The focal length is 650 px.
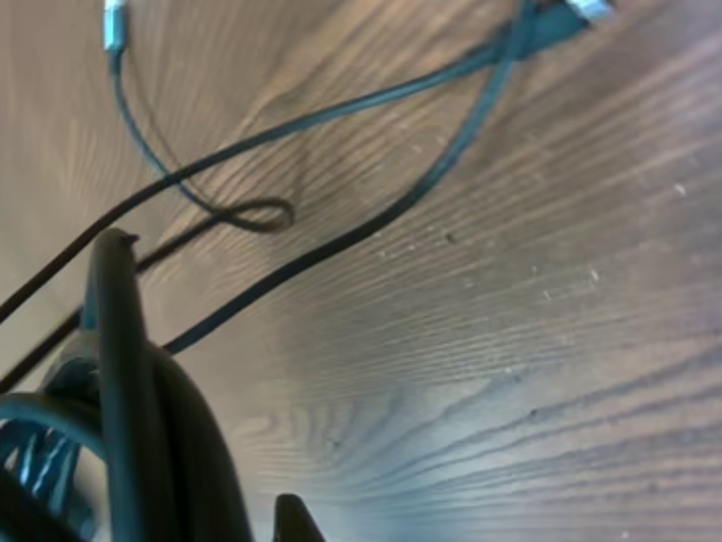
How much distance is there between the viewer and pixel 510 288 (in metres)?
0.26

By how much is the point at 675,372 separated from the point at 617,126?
0.278ft

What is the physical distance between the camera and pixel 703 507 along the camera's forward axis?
0.25m

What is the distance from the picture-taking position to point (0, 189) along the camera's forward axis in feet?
2.53

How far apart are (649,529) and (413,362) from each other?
118 millimetres

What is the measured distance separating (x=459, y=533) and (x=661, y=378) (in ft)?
0.63

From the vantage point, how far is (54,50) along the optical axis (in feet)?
1.45

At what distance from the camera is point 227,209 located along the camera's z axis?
37.8 cm

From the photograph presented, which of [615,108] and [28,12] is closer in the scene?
[615,108]

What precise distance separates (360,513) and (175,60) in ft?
1.09

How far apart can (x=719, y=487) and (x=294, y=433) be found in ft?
0.98

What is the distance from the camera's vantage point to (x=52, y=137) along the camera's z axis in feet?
1.75

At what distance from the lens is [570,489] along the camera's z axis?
0.966 ft

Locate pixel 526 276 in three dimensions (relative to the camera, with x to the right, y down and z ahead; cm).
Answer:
(5.9, 0.2, 25.0)

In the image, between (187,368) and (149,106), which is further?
(187,368)

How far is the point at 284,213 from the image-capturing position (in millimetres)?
340

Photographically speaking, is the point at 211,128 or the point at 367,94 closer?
the point at 367,94

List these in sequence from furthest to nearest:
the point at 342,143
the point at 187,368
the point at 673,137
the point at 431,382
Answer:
the point at 187,368, the point at 431,382, the point at 342,143, the point at 673,137

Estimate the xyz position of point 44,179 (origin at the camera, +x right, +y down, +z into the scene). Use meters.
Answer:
(-0.320, -0.093, 0.612)

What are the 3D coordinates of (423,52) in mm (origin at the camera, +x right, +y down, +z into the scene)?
(20, -75, 230)

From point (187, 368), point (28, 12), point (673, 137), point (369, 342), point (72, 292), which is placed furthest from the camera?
point (72, 292)

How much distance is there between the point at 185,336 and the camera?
0.54 metres

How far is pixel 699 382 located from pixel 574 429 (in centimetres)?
6.1
